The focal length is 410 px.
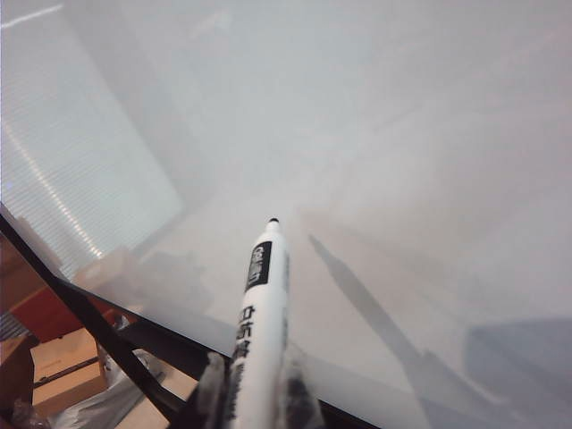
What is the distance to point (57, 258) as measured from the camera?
767 mm

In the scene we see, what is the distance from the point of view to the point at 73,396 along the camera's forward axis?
1277mm

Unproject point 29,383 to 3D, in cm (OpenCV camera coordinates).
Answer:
(-97.1, 63.5, 151.1)

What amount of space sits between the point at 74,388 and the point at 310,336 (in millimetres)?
1274

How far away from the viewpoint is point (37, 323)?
57.04 inches

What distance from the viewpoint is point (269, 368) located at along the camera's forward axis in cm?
10.3

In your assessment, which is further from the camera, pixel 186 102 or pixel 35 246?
pixel 35 246

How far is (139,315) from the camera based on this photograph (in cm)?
60.1

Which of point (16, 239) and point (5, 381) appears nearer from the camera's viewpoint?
point (16, 239)

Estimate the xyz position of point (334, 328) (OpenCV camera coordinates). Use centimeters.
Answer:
(2.9, 7.8, 27.4)

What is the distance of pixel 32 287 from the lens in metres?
1.457

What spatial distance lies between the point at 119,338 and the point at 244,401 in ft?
3.319

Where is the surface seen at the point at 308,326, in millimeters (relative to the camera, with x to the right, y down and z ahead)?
(13, 82, 295)

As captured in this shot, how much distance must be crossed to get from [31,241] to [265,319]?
0.865m

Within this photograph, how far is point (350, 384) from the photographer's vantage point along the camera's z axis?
30.5 centimetres

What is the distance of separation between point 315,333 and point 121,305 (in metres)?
0.456

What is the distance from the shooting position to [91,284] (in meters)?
0.700

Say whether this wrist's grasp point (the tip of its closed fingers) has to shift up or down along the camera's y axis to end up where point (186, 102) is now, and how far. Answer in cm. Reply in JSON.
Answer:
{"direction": "up", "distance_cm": 10.5}

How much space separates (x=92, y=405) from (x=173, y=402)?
1.384 feet

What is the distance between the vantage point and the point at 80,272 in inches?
27.41

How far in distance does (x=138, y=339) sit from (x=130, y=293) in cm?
6.4

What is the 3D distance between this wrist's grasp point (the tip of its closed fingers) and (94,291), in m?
0.721

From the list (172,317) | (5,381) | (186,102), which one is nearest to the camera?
(186,102)

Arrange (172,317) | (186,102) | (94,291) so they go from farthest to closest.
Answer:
(94,291), (172,317), (186,102)

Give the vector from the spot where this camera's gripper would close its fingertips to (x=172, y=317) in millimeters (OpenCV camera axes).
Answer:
(-138, 93, 411)

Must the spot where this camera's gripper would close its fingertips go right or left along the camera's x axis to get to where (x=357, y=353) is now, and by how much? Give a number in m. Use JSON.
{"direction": "right", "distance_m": 0.053}

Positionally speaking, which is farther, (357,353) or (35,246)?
(35,246)
